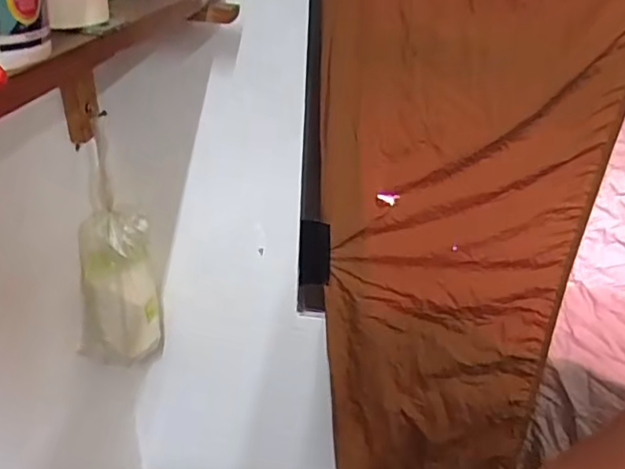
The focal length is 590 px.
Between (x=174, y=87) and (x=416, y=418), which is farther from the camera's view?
(x=416, y=418)

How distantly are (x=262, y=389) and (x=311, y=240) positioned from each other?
0.34 meters

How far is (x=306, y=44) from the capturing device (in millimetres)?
714

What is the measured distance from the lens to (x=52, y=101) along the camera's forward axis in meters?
0.71

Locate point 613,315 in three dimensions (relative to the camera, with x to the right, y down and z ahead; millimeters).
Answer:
(418, 113, 818)

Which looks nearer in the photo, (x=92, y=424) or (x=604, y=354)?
(x=604, y=354)

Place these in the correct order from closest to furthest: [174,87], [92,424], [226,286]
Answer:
[174,87] → [226,286] → [92,424]

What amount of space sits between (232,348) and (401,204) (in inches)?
16.34

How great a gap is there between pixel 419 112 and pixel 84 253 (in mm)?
492

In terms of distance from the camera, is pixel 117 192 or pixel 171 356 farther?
pixel 171 356

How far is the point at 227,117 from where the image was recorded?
79.3cm

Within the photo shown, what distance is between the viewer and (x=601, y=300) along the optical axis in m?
0.81

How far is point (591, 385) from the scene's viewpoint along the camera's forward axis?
0.88 metres

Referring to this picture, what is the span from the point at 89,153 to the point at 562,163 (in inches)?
24.41

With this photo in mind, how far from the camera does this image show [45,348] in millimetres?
911

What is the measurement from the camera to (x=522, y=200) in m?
0.78

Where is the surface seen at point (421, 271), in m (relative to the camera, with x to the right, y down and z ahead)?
(0.159, 0.053, 0.857)

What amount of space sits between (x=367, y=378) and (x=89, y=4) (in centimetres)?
71.1

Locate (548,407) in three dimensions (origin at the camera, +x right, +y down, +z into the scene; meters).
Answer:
(0.366, 0.268, 0.915)

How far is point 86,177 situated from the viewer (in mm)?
815

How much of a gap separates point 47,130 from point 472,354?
68.0 cm

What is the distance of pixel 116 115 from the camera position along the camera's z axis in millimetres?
761

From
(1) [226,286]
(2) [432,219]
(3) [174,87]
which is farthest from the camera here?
(1) [226,286]
